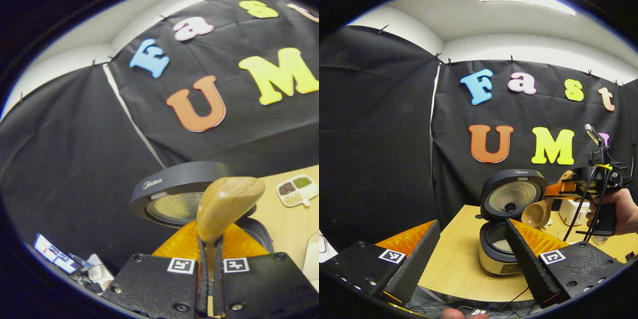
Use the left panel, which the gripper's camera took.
From the camera's point of view, is the spot at pixel (207, 234) or the spot at pixel (164, 85) farther away? -> the spot at pixel (164, 85)
How much extra depth does the spot at pixel (225, 132) have over the spot at pixel (215, 195)? -> around 63.7 cm
Give me the range from the camera to the wooden spoon at (228, 204). -> around 6.9 cm
What distance separates the spot at pixel (318, 229) from the camera? -> around 17.1 cm
Distance, the wooden spoon at (228, 204) to the spot at pixel (215, 195)? -> around 0.9 cm
